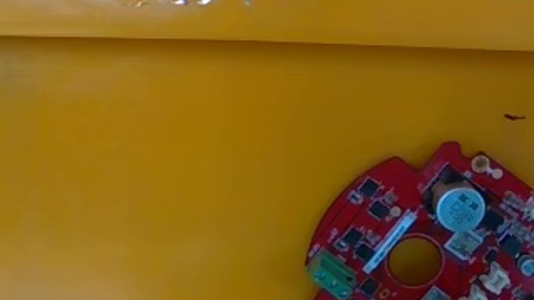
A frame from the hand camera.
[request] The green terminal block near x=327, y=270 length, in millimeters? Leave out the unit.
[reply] 18
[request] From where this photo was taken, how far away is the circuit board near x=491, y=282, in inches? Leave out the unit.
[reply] 9.2
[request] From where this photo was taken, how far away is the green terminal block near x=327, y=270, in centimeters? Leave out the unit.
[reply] 23.1
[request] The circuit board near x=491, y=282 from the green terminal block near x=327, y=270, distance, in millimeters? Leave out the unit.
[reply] 59
